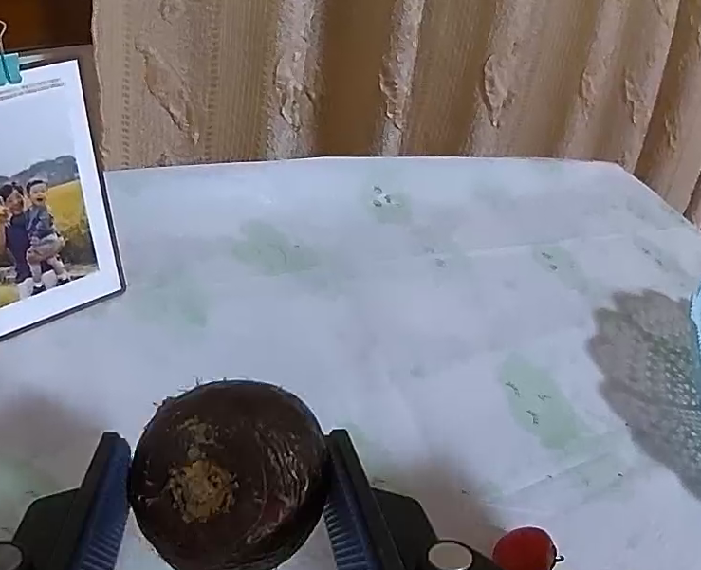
Out of the point at [14, 296] and the point at [679, 166], the one further from the camera is the point at [679, 166].
The real-world distance between the point at [679, 166] and the point at [108, 71] is approximately 39.1 in.
The point at [237, 493] appears at a camera distance of 4.0 in.
Between the point at [409, 511] and the point at [185, 234], the distance is 12.9 in.
The point at [237, 493] and the point at [14, 296] sit about 9.6 in from each other.
In this photo, of the point at [409, 511] and the point at [185, 234], the one closer to the camera is the point at [409, 511].
Measured from the camera, the point at [656, 216] is 22.8 in away.
The point at [108, 71] is at a depth of 20.9 in.
